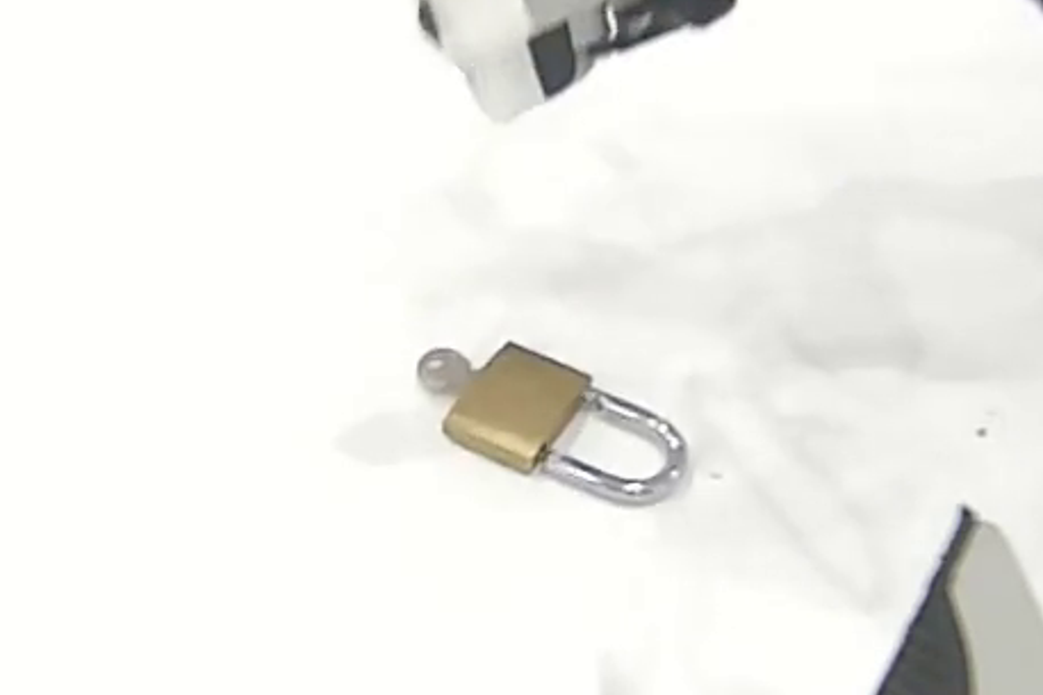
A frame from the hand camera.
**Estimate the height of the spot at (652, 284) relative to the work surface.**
0.0 centimeters

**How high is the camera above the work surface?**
26.9 centimeters

